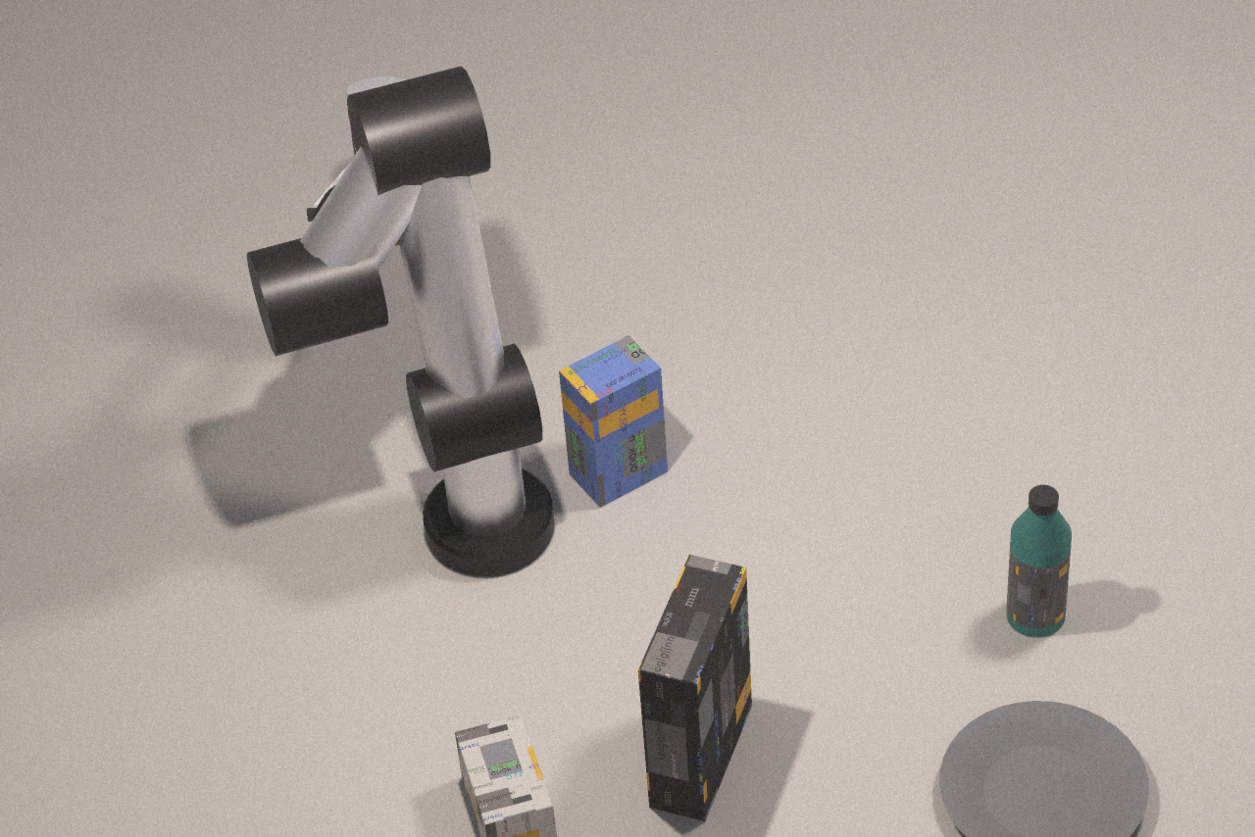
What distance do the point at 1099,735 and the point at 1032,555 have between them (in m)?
0.191

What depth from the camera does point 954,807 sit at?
2.938 m

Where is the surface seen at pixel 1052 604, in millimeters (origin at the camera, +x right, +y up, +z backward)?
(435, -190, -3067)

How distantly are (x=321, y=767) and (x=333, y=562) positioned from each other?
277 millimetres

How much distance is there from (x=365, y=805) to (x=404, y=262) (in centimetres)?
54.6

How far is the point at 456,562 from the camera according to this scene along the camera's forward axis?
3.192 m

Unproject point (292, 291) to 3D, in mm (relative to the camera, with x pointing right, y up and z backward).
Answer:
(-329, 125, -2939)

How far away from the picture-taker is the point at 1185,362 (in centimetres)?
336.6

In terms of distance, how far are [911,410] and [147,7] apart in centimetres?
122.8

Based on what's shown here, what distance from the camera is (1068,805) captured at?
2.948 m

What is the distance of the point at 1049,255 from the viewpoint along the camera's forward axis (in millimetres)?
3499

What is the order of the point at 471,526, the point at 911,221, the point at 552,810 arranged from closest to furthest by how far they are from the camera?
the point at 552,810
the point at 471,526
the point at 911,221

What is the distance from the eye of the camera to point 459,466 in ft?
10.243

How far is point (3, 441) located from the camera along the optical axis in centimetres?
338.2

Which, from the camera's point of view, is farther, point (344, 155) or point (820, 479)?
point (344, 155)

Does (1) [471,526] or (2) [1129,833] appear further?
(1) [471,526]

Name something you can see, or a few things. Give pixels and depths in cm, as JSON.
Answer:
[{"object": "bottle", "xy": [1038, 566], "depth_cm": 302.1}]

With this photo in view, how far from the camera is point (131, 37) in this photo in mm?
3876
